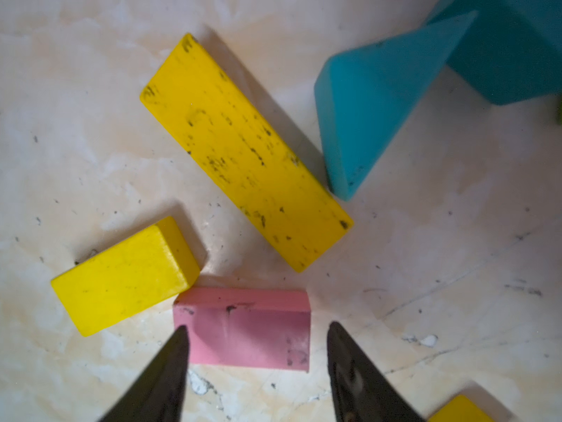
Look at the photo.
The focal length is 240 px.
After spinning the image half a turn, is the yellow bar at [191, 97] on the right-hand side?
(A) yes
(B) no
(A) yes
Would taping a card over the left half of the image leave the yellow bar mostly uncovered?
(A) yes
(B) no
(B) no
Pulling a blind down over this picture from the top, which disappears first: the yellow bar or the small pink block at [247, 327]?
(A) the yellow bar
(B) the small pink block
(A) the yellow bar
